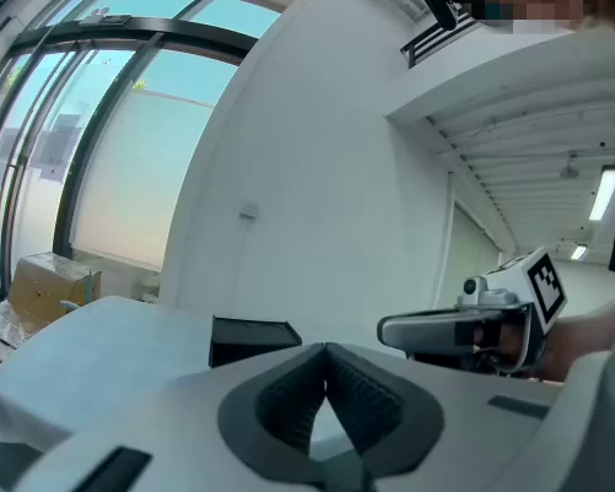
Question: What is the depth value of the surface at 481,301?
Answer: The depth at the surface at 481,301 is 0.4 feet.

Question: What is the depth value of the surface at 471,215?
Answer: The depth at the surface at 471,215 is 7.2 feet.

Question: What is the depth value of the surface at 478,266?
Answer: The depth at the surface at 478,266 is 8.1 feet.

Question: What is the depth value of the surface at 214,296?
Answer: The depth at the surface at 214,296 is 3.1 feet.

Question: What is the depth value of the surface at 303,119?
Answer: The depth at the surface at 303,119 is 3.5 feet.

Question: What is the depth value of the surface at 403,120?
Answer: The depth at the surface at 403,120 is 4.3 feet.

